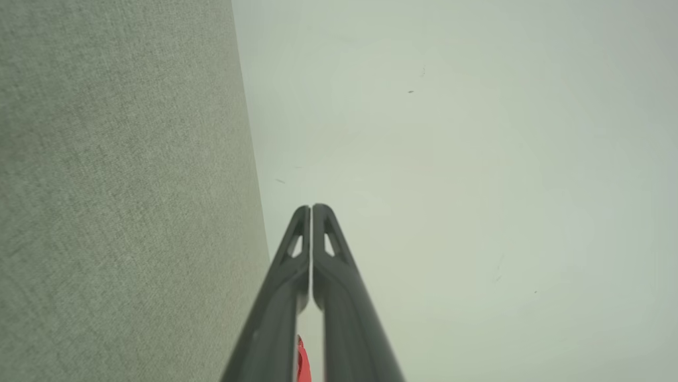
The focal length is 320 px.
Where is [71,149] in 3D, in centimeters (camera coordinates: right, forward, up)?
(-13.7, 15.2, 2.2)

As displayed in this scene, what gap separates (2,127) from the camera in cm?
11.8

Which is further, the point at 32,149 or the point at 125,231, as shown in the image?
the point at 125,231

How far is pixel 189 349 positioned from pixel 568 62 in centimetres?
58.9

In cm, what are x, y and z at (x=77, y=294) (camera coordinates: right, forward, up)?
(-13.8, 15.3, -5.5)

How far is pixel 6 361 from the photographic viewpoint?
0.115 m

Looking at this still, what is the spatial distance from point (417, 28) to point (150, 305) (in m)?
0.458

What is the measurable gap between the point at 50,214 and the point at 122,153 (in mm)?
61

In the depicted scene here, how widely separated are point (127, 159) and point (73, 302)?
89 mm

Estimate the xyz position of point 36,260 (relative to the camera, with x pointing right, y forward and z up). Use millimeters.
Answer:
(-139, 131, -32)

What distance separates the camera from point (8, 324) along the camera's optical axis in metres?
0.117

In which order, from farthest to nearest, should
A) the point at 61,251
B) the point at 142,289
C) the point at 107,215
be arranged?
the point at 142,289 → the point at 107,215 → the point at 61,251

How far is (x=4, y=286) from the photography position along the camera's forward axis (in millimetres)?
117

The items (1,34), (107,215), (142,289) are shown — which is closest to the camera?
(1,34)

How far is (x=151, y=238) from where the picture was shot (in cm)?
21.3

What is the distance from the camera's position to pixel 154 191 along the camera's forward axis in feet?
0.707

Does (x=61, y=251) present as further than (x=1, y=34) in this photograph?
Yes

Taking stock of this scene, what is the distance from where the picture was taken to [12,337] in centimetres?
11.9

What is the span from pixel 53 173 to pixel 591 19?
60.9 cm

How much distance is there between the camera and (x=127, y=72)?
19.2 cm

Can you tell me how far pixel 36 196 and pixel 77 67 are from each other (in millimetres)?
72

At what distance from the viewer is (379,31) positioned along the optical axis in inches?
18.10
